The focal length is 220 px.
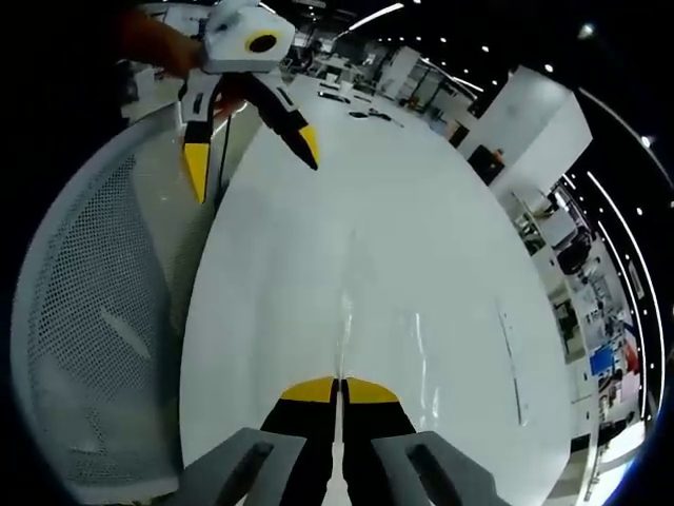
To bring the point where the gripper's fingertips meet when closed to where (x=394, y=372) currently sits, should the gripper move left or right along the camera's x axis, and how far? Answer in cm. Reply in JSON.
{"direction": "right", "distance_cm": 5.9}

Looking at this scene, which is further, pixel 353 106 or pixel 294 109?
pixel 353 106

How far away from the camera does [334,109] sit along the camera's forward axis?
70.8cm

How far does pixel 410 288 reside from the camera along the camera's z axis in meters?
0.338

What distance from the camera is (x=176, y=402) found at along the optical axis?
151 millimetres

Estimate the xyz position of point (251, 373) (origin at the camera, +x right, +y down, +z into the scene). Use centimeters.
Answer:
(-8.7, 10.2, 19.3)

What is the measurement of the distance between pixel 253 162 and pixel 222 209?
0.449ft

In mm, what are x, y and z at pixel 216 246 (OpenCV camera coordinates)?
(-153, -32, 248)

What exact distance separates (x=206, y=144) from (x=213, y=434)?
0.253 m

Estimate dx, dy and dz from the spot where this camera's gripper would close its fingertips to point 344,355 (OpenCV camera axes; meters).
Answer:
(-0.004, 0.041, 0.115)

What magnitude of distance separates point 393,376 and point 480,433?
0.221 m

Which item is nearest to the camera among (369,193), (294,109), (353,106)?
(294,109)

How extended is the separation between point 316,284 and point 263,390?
14.3cm

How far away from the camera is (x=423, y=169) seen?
2.182ft

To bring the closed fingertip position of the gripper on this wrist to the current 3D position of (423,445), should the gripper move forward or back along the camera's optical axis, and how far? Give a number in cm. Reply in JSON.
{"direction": "back", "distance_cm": 7.9}

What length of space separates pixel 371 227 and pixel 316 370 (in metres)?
0.254

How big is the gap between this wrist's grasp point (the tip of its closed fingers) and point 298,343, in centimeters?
11.8

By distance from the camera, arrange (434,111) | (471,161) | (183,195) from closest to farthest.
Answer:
(183,195), (471,161), (434,111)

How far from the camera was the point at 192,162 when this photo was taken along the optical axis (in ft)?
0.405

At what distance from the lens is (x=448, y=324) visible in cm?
33.1

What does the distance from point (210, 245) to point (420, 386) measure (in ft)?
1.081

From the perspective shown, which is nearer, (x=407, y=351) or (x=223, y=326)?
(x=223, y=326)

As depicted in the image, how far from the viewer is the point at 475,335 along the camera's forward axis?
1.134 ft

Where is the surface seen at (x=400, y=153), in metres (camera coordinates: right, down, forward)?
(0.214, -0.407, 0.663)

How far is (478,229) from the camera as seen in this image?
0.600 m

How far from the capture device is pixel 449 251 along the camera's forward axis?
44.4cm

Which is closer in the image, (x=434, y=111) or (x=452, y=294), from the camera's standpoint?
(x=452, y=294)
